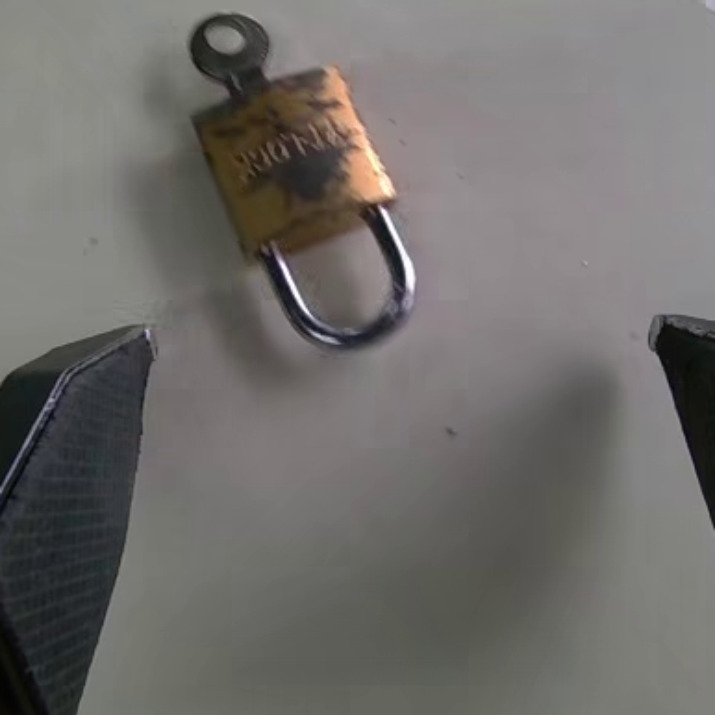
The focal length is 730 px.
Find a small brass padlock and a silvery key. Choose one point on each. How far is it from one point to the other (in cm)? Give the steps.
Small brass padlock: pixel (297, 162), depth ≈ 10.2 cm
Silvery key: pixel (230, 41), depth ≈ 11.6 cm
Offset in the image plane ≈ 2.5 cm
Depth offset = 11.6 - 10.2 = 1.4 cm
Total distance = sqrt(offset in the image plane^2 + depth offset^2) = sqrt(2.5^2 + 1.4^2) = 2.9 cm
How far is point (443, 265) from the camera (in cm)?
11.3
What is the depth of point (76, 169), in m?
0.114
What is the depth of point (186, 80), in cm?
11.8
